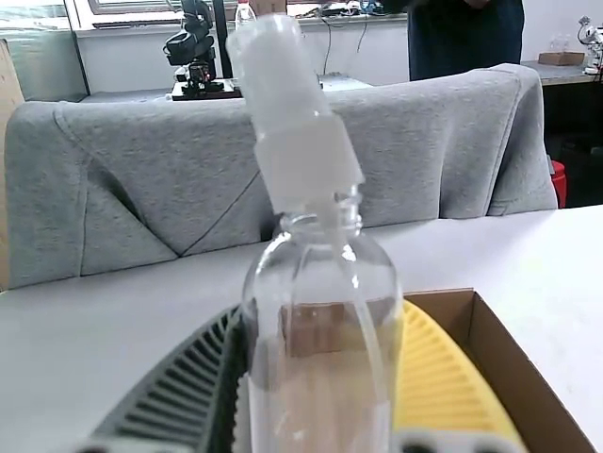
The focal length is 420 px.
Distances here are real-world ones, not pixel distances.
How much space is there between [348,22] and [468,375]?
6.597ft

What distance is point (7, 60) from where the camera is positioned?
1.029m

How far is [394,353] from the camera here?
0.338 feet

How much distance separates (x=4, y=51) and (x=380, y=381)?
1.266 m

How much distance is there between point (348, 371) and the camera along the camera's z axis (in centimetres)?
10.2

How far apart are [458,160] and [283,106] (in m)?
0.380

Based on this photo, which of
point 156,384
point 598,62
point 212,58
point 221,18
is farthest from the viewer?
point 598,62

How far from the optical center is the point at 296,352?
10.3 centimetres

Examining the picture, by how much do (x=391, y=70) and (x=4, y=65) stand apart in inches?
60.35

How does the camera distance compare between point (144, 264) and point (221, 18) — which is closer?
point (144, 264)

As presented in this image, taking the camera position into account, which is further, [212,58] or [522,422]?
[212,58]

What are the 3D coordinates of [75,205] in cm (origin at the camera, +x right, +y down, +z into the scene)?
(-18.4, -1.9, 34.7)

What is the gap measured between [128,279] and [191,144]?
0.631 ft

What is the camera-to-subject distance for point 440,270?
1.417 ft

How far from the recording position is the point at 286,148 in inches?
3.63

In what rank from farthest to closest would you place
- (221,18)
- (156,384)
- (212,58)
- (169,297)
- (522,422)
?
(221,18) → (212,58) → (169,297) → (522,422) → (156,384)

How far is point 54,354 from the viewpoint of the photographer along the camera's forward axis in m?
0.362

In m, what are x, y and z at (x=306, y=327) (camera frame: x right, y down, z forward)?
(0.001, 0.023, 0.101)

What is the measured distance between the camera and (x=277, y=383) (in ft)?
0.352

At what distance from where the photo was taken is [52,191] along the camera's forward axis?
33.4 cm

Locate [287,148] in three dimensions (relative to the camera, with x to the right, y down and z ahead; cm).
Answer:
(-0.3, -1.7, 9.2)

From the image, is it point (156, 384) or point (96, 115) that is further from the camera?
point (96, 115)

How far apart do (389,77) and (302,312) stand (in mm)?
2076
